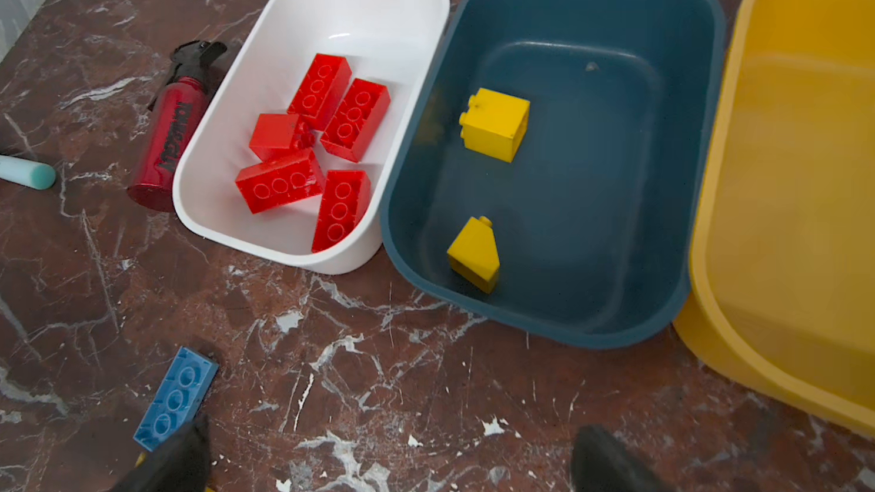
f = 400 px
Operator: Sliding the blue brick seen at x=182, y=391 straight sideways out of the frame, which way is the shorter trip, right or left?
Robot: Left.
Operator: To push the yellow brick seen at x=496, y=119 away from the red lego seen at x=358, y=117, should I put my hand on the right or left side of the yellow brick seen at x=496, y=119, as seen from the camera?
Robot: Left.
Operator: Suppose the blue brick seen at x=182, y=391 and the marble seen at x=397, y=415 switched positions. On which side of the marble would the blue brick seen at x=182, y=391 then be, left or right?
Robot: Right.
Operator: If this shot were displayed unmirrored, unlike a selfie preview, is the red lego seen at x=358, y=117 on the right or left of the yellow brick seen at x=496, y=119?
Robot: Left.
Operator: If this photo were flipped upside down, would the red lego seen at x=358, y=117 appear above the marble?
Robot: No.
